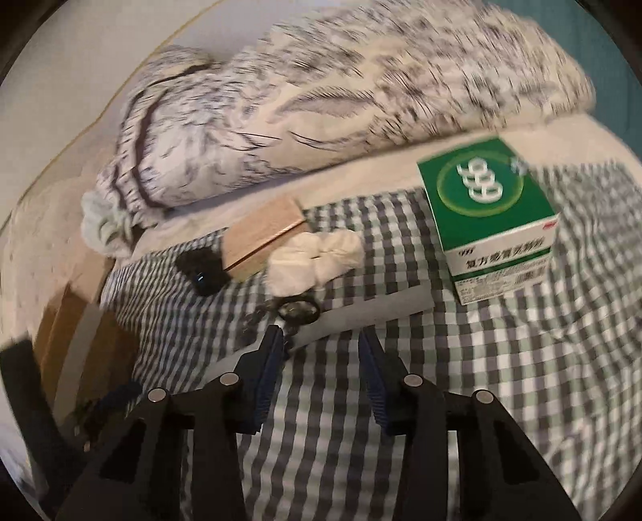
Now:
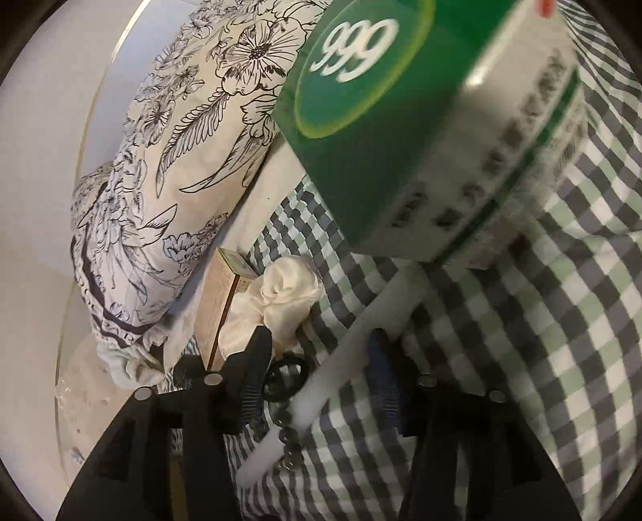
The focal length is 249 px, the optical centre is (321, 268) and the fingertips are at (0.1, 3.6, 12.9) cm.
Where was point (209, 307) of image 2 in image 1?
[257, 227]
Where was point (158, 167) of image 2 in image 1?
[286, 104]
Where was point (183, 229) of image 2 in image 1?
[267, 159]
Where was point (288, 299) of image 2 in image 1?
[339, 256]
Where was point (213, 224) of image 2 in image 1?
[287, 170]
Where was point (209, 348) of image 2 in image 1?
[239, 255]
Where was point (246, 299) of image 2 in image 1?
[313, 239]
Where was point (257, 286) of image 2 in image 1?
[324, 236]
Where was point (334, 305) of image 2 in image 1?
[366, 276]
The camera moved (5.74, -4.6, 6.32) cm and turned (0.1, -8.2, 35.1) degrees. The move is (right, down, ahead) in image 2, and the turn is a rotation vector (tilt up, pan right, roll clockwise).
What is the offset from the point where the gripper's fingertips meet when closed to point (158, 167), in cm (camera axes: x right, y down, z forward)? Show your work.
Same point in image 1: (286, 104)
Lens distortion: too large to triangulate
Depth ≈ 21.0 cm
Right of the camera ≈ -17.7 cm
Down from the camera ≈ -11.0 cm
Offset = (right, down, depth) − fingertips = (-17.7, -11.0, 21.0) − (0.1, 3.6, 12.9) = (-17.8, -14.6, 8.1) cm
Between the fingers? no
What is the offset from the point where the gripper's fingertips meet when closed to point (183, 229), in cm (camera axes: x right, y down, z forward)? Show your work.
Same point in image 1: (267, 159)
Lens distortion: too large to triangulate
Depth ≈ 25.2 cm
Right of the camera ≈ -15.8 cm
Down from the camera ≈ -4.5 cm
Offset = (right, down, depth) − fingertips = (-15.8, -4.5, 25.2) − (0.1, 3.6, 12.9) = (-15.9, -8.1, 12.3) cm
Between the fingers? no
